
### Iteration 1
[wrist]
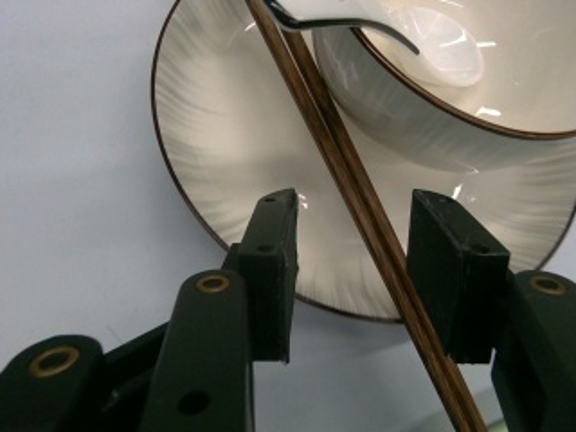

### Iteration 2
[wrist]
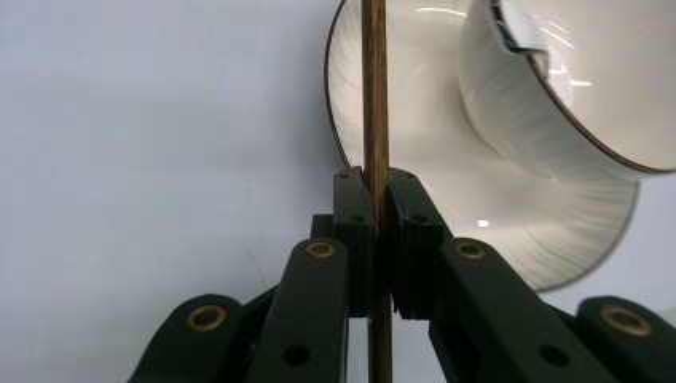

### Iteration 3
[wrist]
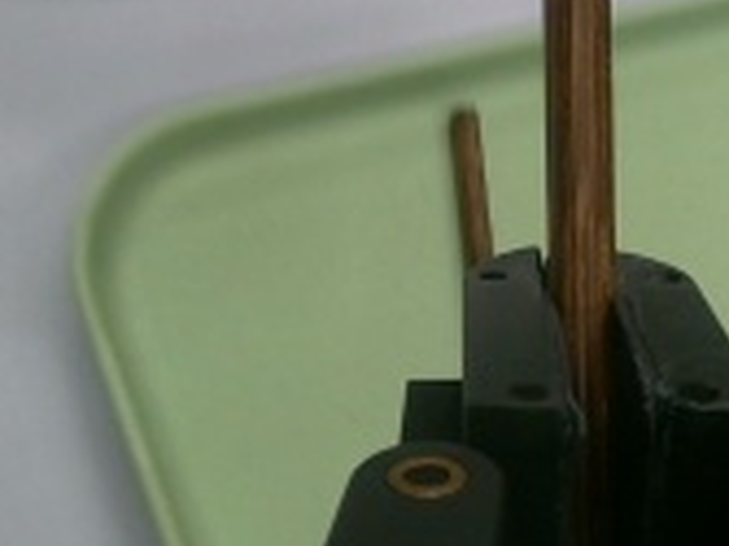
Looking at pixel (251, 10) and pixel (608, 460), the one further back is pixel (251, 10).
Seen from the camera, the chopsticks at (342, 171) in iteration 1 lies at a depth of 14.5 cm.
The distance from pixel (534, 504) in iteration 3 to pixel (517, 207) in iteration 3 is 15.4 cm.
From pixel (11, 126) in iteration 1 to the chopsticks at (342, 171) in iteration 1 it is 13.8 cm.
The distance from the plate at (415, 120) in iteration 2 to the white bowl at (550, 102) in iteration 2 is 7.6 cm.
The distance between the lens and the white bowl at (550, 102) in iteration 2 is 11.8 cm.
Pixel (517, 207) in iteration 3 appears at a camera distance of 22.4 cm.
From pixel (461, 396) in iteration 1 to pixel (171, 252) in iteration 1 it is 11.6 cm.
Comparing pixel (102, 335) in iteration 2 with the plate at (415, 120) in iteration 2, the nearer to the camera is pixel (102, 335) in iteration 2.
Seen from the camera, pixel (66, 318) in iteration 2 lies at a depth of 13.2 cm.
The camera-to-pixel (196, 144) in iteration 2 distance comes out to 15.8 cm.
